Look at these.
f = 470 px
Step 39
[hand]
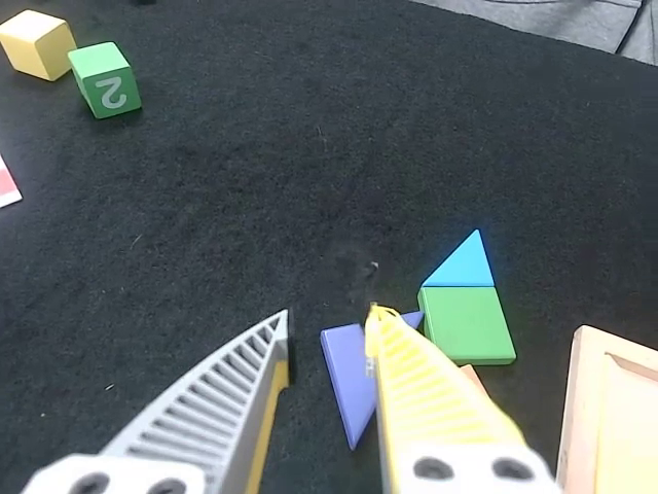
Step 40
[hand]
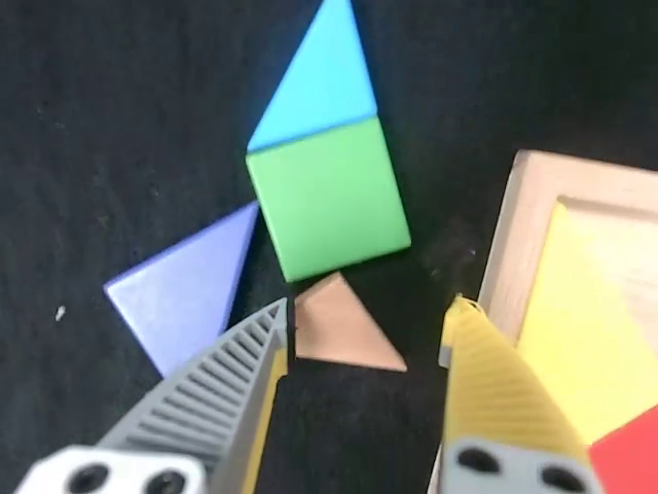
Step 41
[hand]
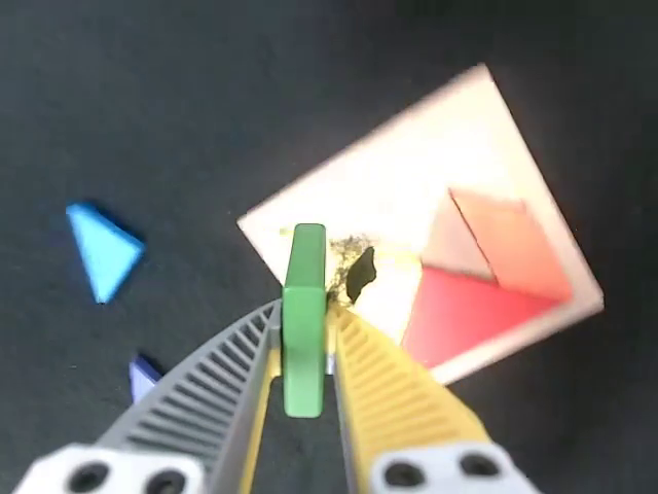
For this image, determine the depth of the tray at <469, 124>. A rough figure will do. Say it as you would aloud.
Seven inches.

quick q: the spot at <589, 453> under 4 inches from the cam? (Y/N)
N.

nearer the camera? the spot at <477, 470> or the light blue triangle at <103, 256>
The spot at <477, 470>.

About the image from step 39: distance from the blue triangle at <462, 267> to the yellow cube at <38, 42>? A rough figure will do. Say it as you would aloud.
Ten inches.

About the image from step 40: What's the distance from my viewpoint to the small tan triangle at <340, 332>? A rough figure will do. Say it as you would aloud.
Five inches.

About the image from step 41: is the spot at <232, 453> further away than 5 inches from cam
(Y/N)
N.

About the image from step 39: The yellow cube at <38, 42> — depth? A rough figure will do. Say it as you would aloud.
Ten inches.

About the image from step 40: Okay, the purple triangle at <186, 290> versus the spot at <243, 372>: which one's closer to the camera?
The spot at <243, 372>.

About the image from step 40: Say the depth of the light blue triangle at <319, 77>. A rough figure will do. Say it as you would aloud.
Four inches.

